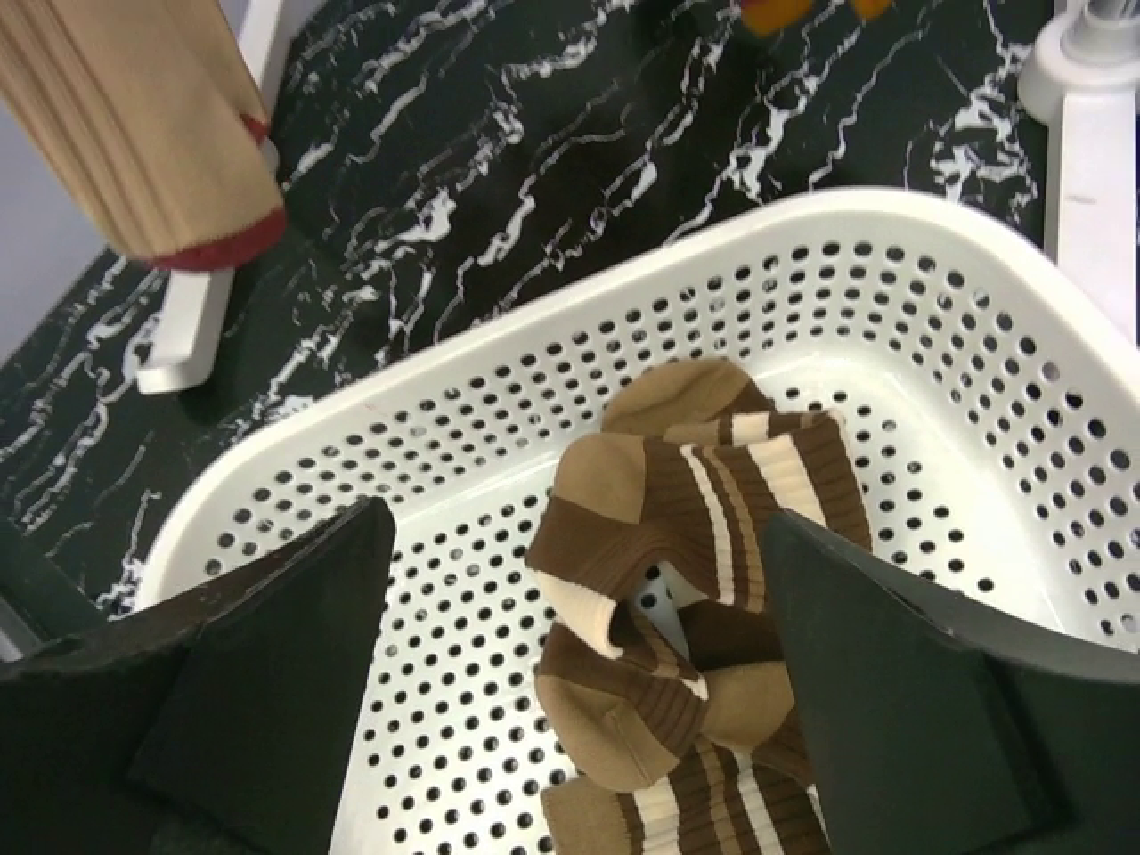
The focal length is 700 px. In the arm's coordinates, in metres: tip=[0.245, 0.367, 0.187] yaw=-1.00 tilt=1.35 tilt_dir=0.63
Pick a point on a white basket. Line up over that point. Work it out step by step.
White basket: pixel (893, 307)
Where the gripper would land: (672, 642)
Offset right in the picture ≈ 0.102 m
Offset up in the picture ≈ 0.126 m
Picture right, in the arm's axes = (cos(yaw), sin(yaw)) = (cos(-1.00), sin(-1.00)) = (0.540, -0.841)
Picture up, in the arm's axes = (-sin(yaw), cos(yaw)) = (0.841, 0.540)
Move = offset right · picture right + offset up · picture up = 0.102 · (0.540, -0.841) + 0.126 · (0.841, 0.540) = (0.161, -0.018) m
Target = tip + move = (0.245, 0.367) + (0.161, -0.018) = (0.406, 0.349) m
Length of the move = √(0.161² + (-0.018)²) = 0.162 m
Lined up to begin with (within 0.02 m)? 0.162 ≥ 0.02, so no
